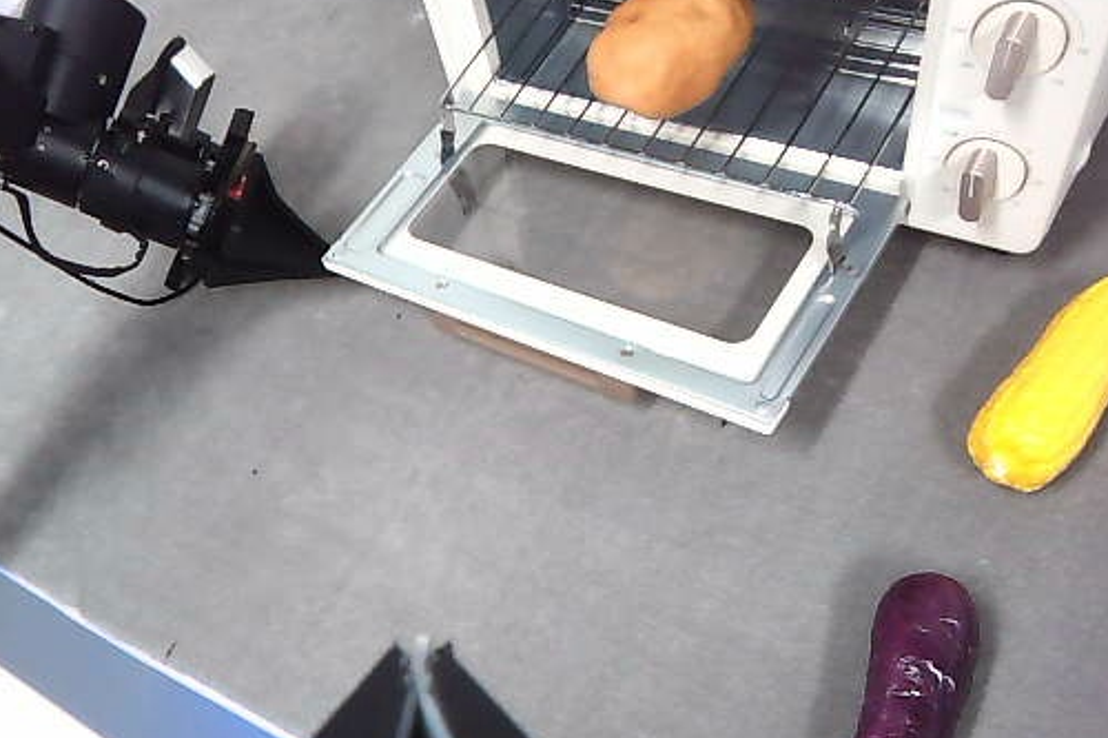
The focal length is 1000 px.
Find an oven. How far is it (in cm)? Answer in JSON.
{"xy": [601, 264], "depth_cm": 62.0}
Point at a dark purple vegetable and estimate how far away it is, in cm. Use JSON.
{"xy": [927, 626], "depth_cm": 42.1}
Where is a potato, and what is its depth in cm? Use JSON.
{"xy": [665, 47], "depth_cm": 51.1}
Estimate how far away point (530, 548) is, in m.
0.54
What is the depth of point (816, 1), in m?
0.59
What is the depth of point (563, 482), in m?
0.55
